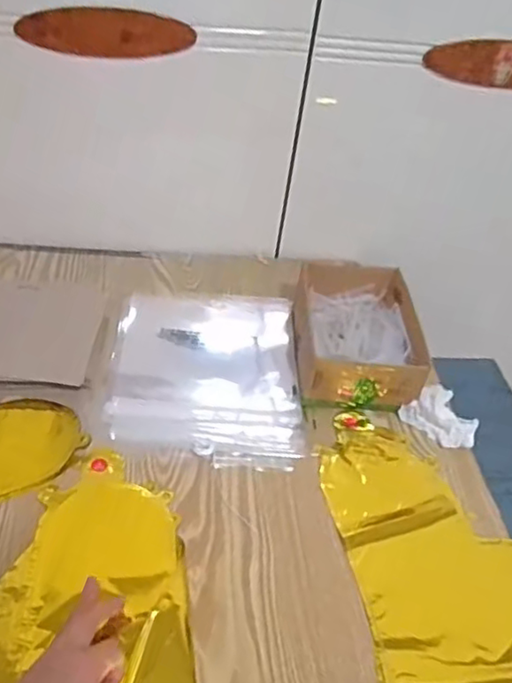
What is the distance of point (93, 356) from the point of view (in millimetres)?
693

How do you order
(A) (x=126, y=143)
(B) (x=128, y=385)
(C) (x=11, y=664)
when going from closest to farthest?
(C) (x=11, y=664)
(B) (x=128, y=385)
(A) (x=126, y=143)

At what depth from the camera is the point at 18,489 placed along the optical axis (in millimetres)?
560

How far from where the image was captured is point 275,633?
1.618 ft

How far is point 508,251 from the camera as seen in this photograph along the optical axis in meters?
0.997

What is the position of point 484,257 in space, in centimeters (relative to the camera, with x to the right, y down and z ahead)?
(35.1, -12.7, 101.5)

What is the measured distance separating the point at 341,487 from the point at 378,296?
278 millimetres

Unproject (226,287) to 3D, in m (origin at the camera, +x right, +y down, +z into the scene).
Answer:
(-0.040, -0.071, 0.850)

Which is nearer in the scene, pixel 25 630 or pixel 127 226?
pixel 25 630

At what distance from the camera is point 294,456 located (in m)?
0.636

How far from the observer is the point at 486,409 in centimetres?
73.4

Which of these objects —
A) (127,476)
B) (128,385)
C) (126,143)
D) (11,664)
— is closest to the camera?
(11,664)

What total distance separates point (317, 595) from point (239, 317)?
0.379 metres

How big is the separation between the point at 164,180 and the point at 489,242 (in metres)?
0.523

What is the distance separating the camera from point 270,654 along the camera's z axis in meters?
0.480

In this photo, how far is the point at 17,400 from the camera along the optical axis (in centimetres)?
64.6

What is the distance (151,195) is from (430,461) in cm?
64.6

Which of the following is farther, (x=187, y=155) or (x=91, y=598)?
(x=187, y=155)

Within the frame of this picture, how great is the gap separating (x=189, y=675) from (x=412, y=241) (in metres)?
0.773

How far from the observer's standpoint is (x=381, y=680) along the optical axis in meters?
0.477

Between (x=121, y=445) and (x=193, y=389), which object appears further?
(x=193, y=389)

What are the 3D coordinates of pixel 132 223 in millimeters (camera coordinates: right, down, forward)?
(-209, -197, 1060)

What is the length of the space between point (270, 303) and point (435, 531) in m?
0.366
